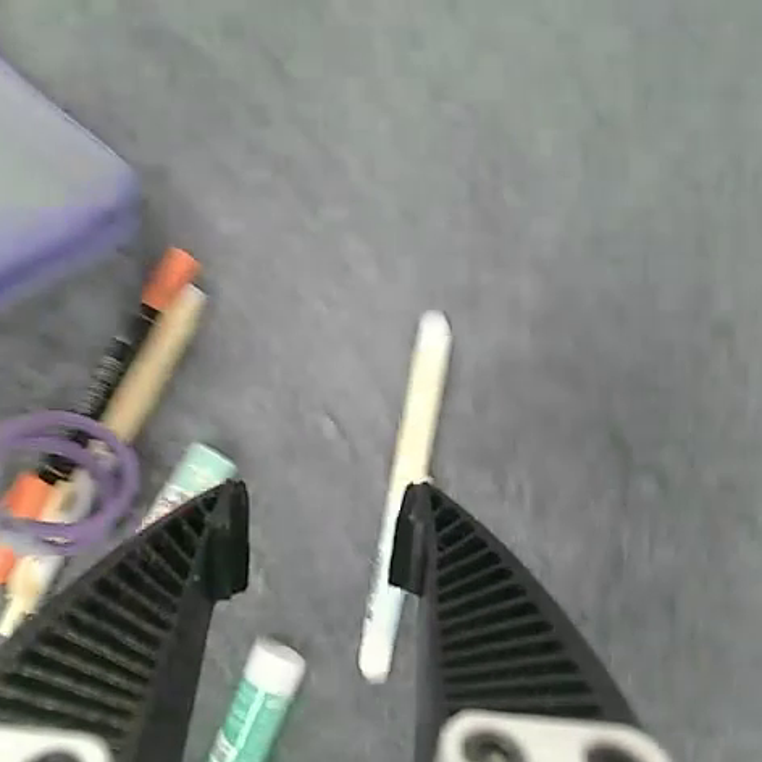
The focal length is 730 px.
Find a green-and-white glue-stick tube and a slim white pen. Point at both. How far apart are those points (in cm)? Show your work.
Green-and-white glue-stick tube: at (273, 670), depth ≈ 27.0 cm
Slim white pen: at (428, 370), depth ≈ 29.3 cm
Difference in the image plane ≈ 12.7 cm
Depth difference = 29.3 - 27.0 = 2.3 cm
Straight-line distance = √(difference in the image plane² + depth difference²) = √(12.7² + 2.3²) = 12.9 cm
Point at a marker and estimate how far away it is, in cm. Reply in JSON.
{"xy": [176, 267], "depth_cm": 28.3}
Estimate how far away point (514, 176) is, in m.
0.314
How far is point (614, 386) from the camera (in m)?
0.308
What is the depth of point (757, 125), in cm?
33.3
